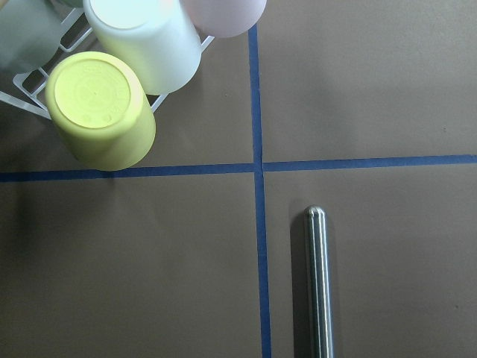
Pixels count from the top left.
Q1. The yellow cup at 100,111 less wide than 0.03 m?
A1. No.

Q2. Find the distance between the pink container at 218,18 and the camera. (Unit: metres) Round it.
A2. Roughly 0.27 m from the viewpoint.

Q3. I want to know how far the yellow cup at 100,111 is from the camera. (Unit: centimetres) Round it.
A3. Roughly 21 cm from the viewpoint.

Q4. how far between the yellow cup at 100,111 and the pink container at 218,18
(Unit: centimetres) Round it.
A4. They're about 12 cm apart.

